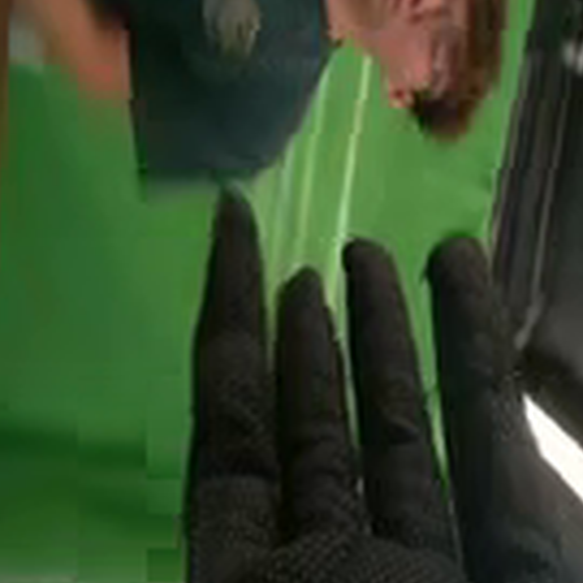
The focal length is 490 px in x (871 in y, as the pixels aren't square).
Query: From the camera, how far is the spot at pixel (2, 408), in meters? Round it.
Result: 1.4 metres
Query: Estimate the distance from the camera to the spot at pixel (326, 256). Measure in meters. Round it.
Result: 1.4 metres
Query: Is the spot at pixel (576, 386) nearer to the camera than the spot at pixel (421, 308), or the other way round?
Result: the spot at pixel (421, 308)
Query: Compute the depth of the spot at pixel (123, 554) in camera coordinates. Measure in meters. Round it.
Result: 1.4 metres
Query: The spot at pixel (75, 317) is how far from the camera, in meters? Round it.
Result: 1.4 metres
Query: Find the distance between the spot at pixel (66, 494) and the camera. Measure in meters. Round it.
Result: 1.4 metres
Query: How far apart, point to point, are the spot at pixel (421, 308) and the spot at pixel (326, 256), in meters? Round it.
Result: 0.3 metres
